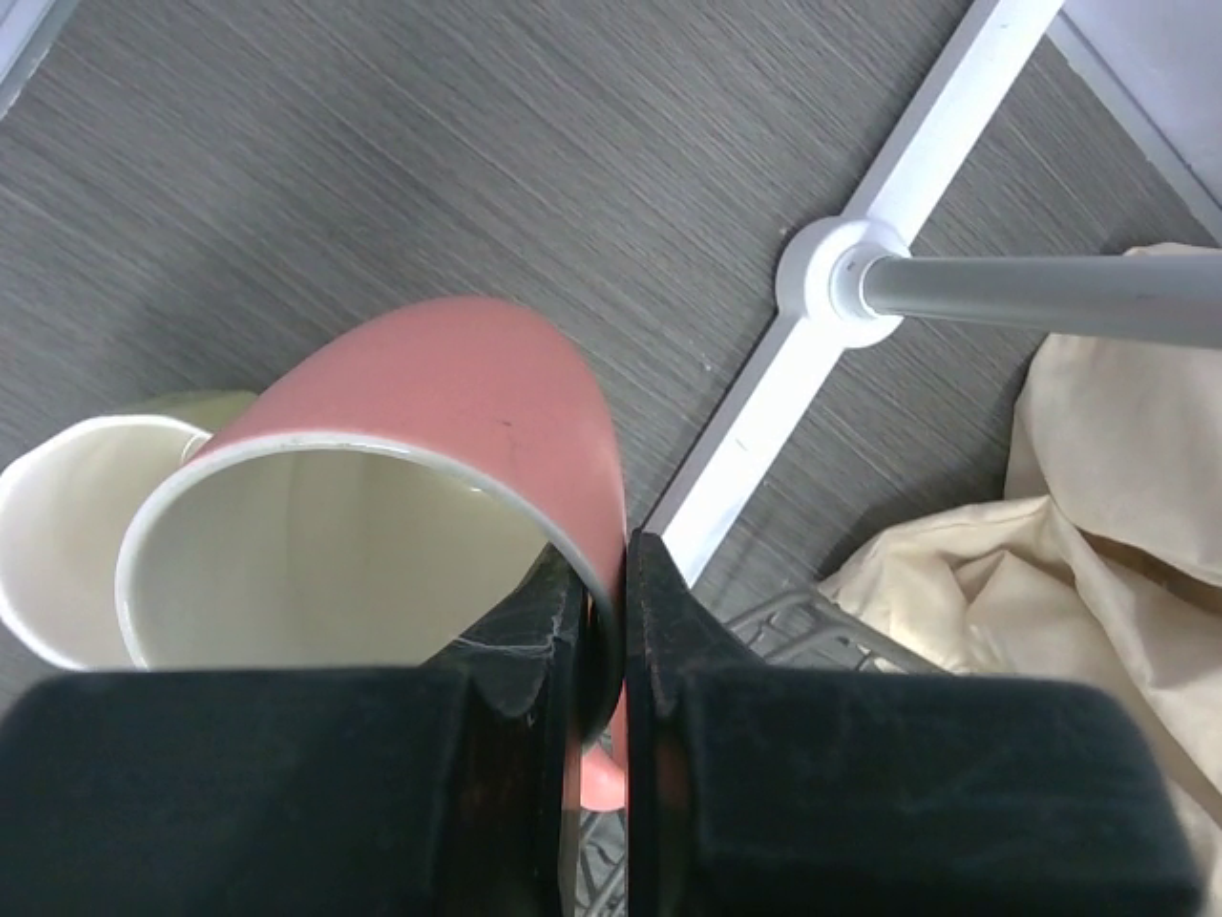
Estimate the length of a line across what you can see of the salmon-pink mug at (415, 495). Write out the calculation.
Real size ≈ 6.8 cm
Endpoints: (183, 466), (625, 522)
Apparent size = √((625 − 183)² + (522 − 466)²) = 446 px
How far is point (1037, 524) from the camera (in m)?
0.357
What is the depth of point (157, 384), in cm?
30.2
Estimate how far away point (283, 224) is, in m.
0.300
